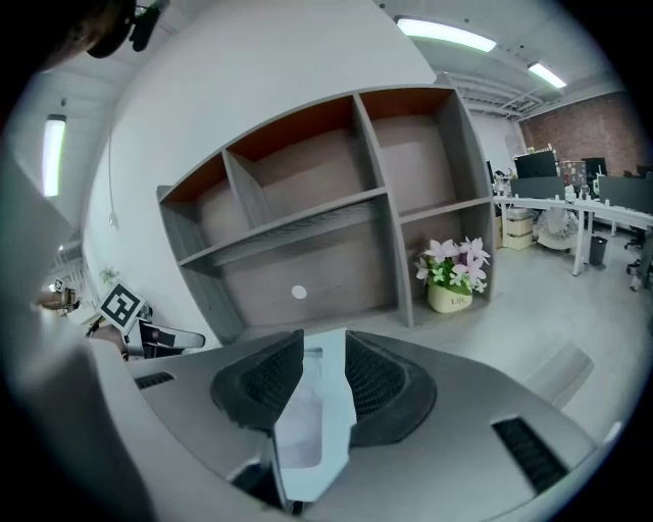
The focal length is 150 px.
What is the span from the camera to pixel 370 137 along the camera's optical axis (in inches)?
9.55

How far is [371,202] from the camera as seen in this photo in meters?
0.383

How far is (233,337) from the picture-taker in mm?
504

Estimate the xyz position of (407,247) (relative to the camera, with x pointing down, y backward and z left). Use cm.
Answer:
(-3.3, -42.2, -23.9)

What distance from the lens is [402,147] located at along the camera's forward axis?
1.129 ft

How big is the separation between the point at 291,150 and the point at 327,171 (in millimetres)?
123

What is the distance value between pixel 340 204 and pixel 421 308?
0.377 metres

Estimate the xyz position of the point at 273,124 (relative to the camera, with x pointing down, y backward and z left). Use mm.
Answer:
(-289, -260, 113)

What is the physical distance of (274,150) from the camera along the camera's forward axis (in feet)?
1.217

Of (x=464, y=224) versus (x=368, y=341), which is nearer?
(x=368, y=341)

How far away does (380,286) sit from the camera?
464 mm

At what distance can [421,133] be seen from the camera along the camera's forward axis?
322 mm

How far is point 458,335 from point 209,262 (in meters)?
0.793

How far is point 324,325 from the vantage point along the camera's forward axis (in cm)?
47.2

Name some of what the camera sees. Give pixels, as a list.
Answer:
- sheet (312, 428)

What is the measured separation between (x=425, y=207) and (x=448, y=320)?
298mm

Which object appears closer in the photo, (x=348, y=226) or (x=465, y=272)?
(x=465, y=272)
